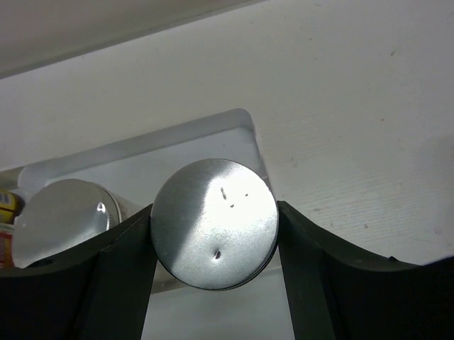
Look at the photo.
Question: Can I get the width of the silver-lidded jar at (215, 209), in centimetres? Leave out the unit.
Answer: 5.2

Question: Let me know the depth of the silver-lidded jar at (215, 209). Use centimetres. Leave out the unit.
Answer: 11.6

